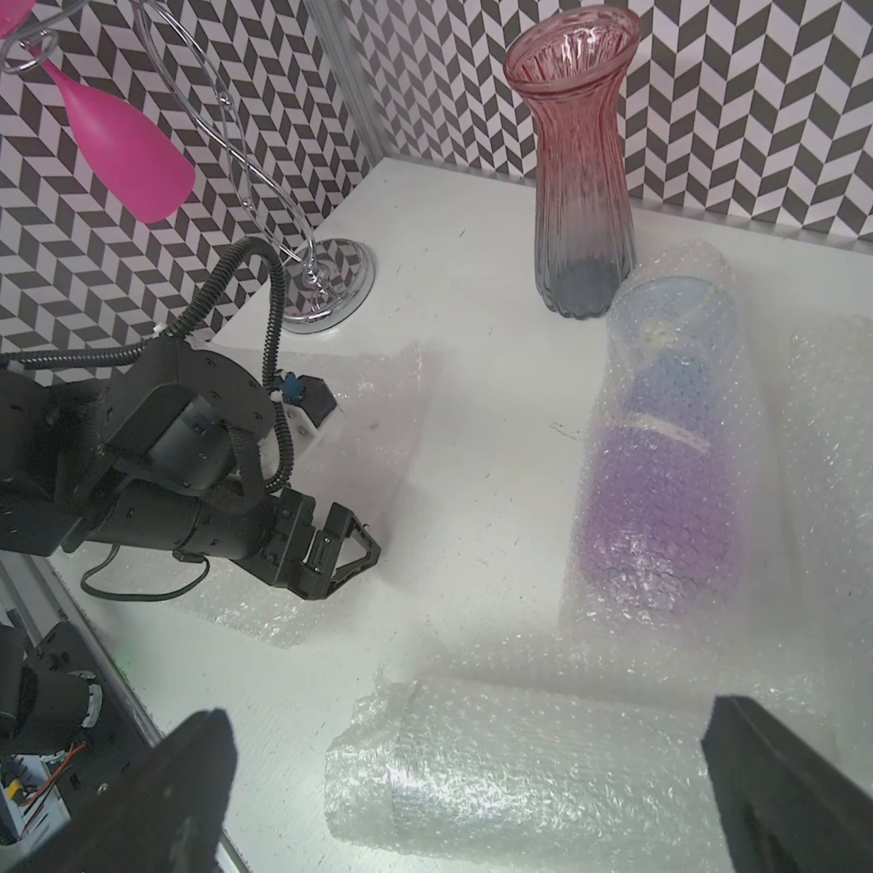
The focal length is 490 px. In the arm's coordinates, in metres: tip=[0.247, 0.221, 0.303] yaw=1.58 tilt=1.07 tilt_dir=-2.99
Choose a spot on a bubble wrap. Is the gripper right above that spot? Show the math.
Bubble wrap: at (473, 771)
Going straight down, the gripper lands at: (520, 776)
Error right in the picture ≈ -0.025 m
Error up in the picture ≈ 0.001 m
Picture right, in the arm's axes = (cos(yaw), sin(yaw)) = (cos(1.58), sin(1.58)) = (-0.009, 1.000)
Picture up, in the arm's axes = (-sin(yaw), cos(yaw)) = (-1.000, -0.009)
Move = error right × picture right + error up × picture up = -0.025 × (-0.009, 1.000) + 0.001 × (-1.000, -0.009) = (-0.001, -0.025) m
New position = tip + move = (0.247, 0.221) + (-0.001, -0.025) = (0.246, 0.196) m
Length of the move = √((-0.001)² + (-0.025)²) = 0.025 m
Lined up (within 0.02 m)? 0.025 ≥ 0.02, so no
